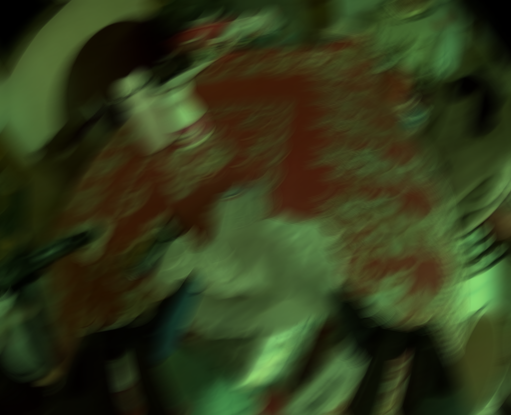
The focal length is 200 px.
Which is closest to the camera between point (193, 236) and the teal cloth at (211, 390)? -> The teal cloth at (211, 390).
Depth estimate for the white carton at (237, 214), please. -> About 20.8 cm.
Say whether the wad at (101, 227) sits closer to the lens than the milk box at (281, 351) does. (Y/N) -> N.
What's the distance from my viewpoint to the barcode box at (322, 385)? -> About 9.5 cm.
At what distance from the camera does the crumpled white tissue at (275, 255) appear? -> About 10.8 cm.
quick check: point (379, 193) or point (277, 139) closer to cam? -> Point (379, 193).
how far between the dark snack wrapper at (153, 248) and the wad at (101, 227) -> About 13.0 cm.
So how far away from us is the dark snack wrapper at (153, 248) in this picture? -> About 19.6 cm.
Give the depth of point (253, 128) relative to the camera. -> About 31.6 cm.
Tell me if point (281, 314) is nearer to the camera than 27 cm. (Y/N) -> Y.
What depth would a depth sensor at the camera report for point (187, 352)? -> About 12.9 cm.
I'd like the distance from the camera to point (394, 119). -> About 29.9 cm.
